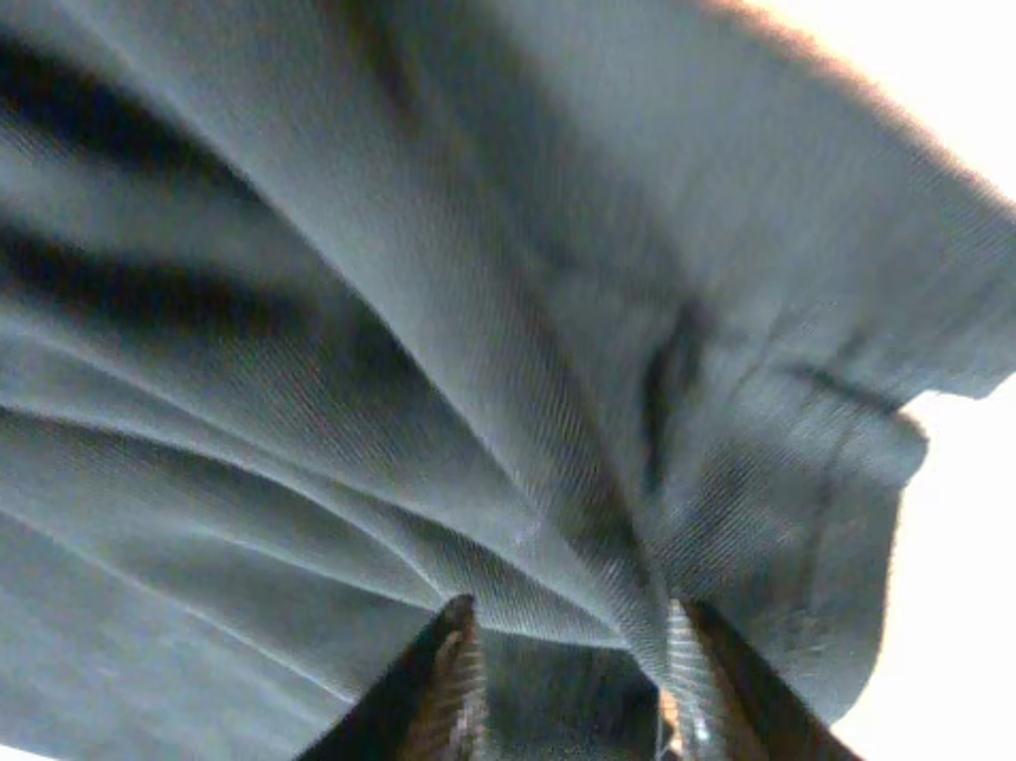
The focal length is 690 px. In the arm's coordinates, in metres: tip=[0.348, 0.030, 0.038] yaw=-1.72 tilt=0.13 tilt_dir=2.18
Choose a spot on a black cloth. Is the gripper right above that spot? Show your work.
Black cloth: at (450, 295)
Where the gripper would land: (609, 483)
Error right in the picture ≈ -0.026 m
Error up in the picture ≈ 0.034 m
Picture right, in the arm's axes = (cos(yaw), sin(yaw)) = (cos(-1.72), sin(-1.72)) = (-0.149, -0.989)
Picture up, in the arm's axes = (-sin(yaw), cos(yaw)) = (0.989, -0.149)
Move = error right * picture right + error up * picture up = -0.026 * (-0.149, -0.989) + 0.034 * (0.989, -0.149) = (0.038, 0.021) m
Goal = tip + move = (0.348, 0.030) + (0.038, 0.021) = (0.386, 0.051) m
Length of the move = sqrt(0.038^2 + 0.021^2) = 0.043 m
Lined up (within 0.02 m)? 0.043 >= 0.02, so no
